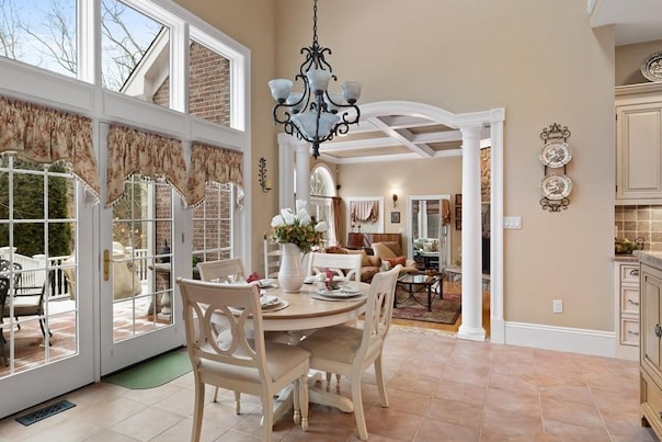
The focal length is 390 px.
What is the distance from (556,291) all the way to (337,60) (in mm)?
3654

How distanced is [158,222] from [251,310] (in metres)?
2.24

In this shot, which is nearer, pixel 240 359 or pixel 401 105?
pixel 240 359

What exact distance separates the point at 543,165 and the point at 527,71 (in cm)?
98

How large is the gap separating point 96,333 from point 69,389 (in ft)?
1.37

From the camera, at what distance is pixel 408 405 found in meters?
2.70

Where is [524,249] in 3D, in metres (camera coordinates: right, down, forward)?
(2.03, 0.30, 4.07)

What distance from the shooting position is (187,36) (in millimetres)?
3883

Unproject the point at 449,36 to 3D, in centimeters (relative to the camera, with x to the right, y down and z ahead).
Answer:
(134, -207, 436)

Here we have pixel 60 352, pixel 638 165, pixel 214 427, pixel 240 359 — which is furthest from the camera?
pixel 638 165

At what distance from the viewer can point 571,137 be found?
387cm

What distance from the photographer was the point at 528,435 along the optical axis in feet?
7.67

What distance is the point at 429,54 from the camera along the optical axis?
14.6ft

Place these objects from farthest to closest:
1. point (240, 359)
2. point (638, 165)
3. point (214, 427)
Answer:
point (638, 165)
point (214, 427)
point (240, 359)

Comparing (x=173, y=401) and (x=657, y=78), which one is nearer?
(x=173, y=401)

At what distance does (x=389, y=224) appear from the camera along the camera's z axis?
9.98m

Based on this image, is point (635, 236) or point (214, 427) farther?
point (635, 236)

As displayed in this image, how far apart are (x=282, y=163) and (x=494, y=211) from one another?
275 centimetres

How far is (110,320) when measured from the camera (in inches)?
123

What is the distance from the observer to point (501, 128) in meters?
4.09

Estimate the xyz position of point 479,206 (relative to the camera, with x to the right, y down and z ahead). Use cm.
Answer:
(163, -16, 425)

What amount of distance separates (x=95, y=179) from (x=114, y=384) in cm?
160

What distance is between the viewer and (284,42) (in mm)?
5253
